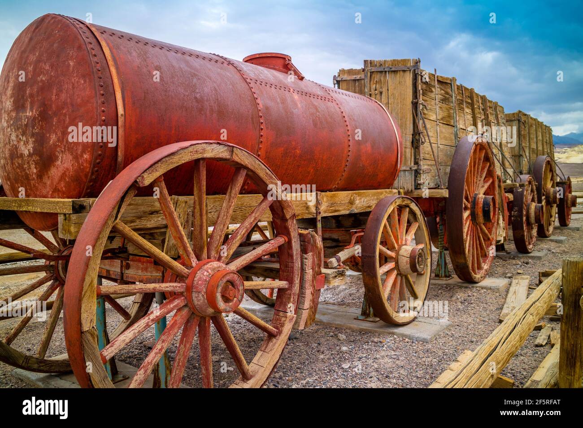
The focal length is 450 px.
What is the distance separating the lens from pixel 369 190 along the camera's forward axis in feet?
15.7

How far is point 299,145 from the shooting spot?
12.2 feet

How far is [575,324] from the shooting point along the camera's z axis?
3045mm

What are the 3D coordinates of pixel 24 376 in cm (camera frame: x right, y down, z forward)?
(-229, 140, 388)

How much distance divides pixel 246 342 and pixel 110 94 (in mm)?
2926

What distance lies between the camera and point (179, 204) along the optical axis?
277 cm

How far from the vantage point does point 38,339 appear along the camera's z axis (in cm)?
495

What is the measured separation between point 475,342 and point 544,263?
433cm

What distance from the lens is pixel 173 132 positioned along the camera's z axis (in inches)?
111

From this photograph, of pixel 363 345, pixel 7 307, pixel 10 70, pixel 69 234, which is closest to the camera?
pixel 69 234

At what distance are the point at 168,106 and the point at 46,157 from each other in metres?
0.77

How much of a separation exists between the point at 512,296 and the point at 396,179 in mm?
2077

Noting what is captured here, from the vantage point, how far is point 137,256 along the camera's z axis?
3086mm

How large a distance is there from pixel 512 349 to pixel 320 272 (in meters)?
1.42

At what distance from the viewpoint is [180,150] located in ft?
7.89

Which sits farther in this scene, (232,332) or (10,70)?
(232,332)

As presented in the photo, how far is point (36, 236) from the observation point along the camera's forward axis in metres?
3.97

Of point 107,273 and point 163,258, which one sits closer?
point 163,258

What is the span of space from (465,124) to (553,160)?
5510 millimetres

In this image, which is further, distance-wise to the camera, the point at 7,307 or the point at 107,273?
the point at 7,307

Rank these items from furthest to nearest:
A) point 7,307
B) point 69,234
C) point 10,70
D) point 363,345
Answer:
point 7,307 → point 363,345 → point 10,70 → point 69,234

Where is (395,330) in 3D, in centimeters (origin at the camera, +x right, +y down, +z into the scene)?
(105, 118, 457)

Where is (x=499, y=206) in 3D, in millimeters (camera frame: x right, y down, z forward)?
(3056, -115, 6633)
